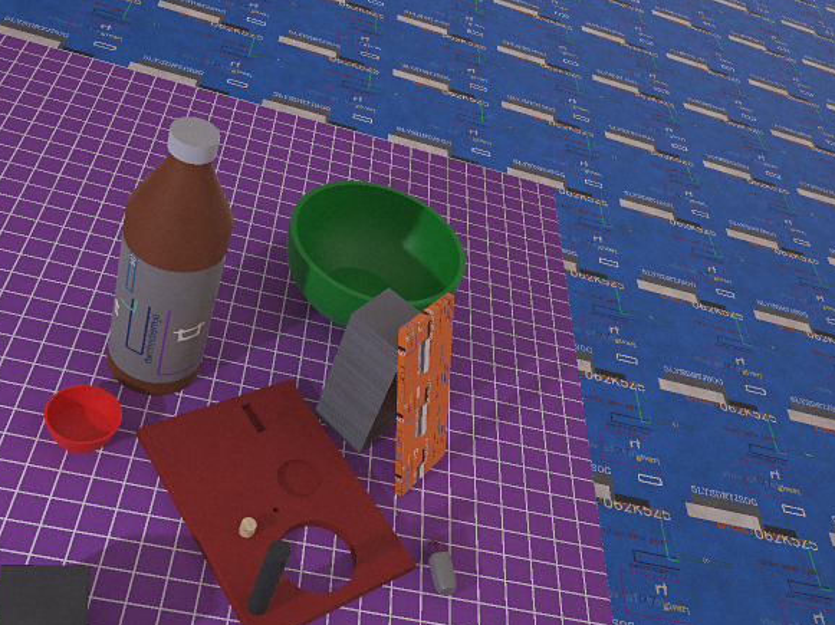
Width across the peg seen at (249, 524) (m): 0.010
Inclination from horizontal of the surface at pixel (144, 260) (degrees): 90
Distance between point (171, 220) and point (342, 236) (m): 0.274
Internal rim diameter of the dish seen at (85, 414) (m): 0.047
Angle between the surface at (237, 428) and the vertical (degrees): 90
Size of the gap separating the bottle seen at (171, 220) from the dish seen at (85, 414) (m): 0.024
